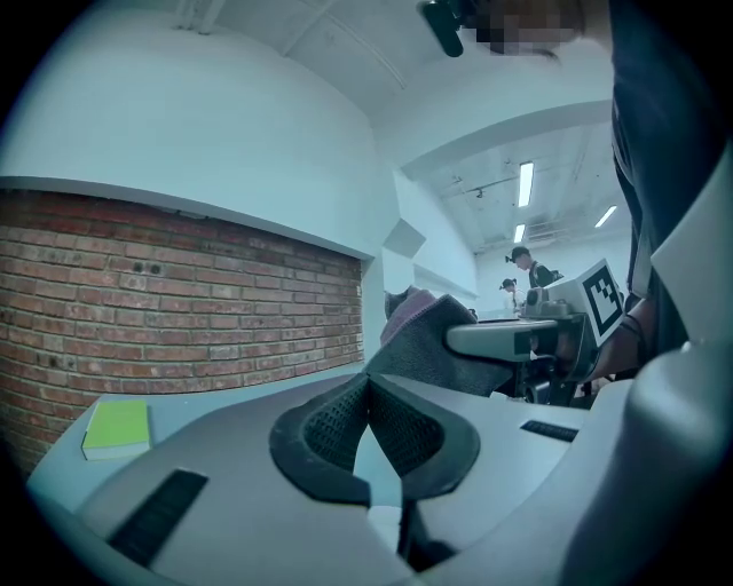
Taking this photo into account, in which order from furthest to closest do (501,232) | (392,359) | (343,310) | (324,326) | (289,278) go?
(501,232) → (343,310) → (324,326) → (289,278) → (392,359)

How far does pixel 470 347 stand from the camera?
0.457 feet

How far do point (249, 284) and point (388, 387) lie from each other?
768 millimetres

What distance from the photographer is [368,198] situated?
1.159m

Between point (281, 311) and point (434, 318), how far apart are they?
74.9cm

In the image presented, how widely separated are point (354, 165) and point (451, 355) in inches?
53.20

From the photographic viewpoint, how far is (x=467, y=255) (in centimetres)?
377.9

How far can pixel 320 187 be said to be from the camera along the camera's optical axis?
2.776 ft

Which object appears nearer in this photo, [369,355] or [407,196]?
[369,355]

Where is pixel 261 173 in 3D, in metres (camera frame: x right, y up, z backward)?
(-0.455, 0.491, -0.608)

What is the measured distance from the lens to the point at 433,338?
0.520 feet

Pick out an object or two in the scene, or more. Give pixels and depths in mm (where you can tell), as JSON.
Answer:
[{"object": "cloth", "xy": [430, 339], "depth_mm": 159}, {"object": "brick wall", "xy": [172, 298]}]

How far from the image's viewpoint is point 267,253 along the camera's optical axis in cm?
73.7

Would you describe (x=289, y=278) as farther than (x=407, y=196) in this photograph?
No

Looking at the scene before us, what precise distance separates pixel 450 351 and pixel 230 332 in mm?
754

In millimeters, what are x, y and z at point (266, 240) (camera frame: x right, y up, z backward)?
(-471, 213, -738)

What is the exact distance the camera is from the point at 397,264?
47.31 inches

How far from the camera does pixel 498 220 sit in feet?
11.129
